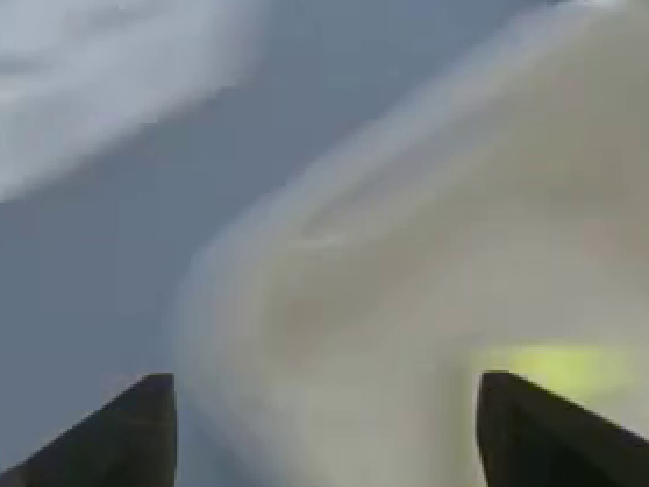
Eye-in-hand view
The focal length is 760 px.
distance camera the spot at column 482, row 175
(in centimetres) -> Approximately 24.4 cm.
Find which of the spot at column 640, row 50 and the spot at column 384, row 439 lies farther from the camera. -> That's the spot at column 640, row 50.
If I'm looking through this camera, how far away is the spot at column 31, row 343 in centimetres? -> Around 21.6 cm.
From this vantage point, how far off is the spot at column 375, row 113 in centimetres? -> 25.2 cm.
